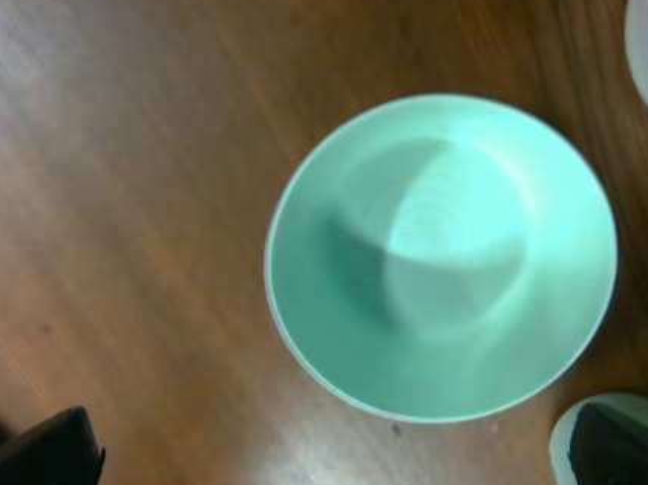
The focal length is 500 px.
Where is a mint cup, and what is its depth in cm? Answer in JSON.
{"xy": [441, 254], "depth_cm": 21.7}
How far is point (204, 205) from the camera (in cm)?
22.0
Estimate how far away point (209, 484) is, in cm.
26.8
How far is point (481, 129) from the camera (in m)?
0.185
